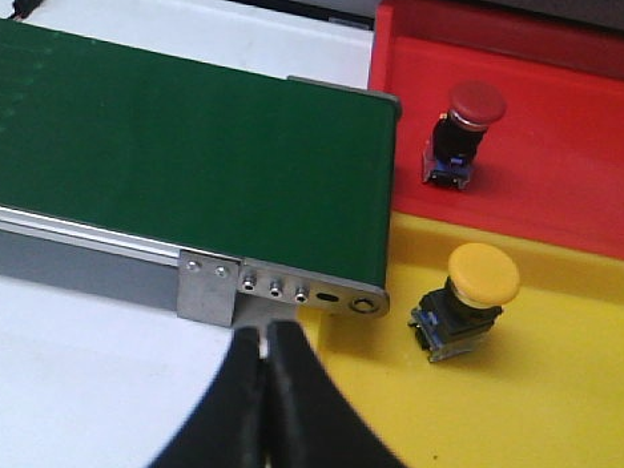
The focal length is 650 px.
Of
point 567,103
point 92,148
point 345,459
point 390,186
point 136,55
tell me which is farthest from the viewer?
point 567,103

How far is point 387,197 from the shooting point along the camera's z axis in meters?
0.39

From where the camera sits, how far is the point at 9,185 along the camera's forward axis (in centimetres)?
34.3

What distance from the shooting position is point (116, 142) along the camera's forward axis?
0.37m

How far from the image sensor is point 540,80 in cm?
58.4

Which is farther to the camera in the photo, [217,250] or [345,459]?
[217,250]

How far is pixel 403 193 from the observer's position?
1.576 feet

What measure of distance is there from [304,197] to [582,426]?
20.5cm

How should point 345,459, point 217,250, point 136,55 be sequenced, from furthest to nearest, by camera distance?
point 136,55, point 217,250, point 345,459

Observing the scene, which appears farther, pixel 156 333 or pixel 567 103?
pixel 567 103

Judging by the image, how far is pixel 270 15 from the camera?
585 mm

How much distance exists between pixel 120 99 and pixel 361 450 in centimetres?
35.6

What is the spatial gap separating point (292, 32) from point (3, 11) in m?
0.25

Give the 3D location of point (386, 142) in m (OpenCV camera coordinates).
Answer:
(0.046, -0.057, 0.411)

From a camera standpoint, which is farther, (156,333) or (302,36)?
(302,36)

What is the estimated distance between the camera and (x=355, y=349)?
1.314ft

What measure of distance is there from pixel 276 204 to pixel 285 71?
214 mm

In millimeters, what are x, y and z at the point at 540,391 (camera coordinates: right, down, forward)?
(134, 92, 405)

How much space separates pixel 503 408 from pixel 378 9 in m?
0.34

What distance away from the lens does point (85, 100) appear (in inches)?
15.30

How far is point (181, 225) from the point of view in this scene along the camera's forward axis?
34.8 cm

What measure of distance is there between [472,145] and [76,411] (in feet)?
0.99

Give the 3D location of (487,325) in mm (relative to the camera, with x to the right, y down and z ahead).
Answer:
(98, 51, 381)
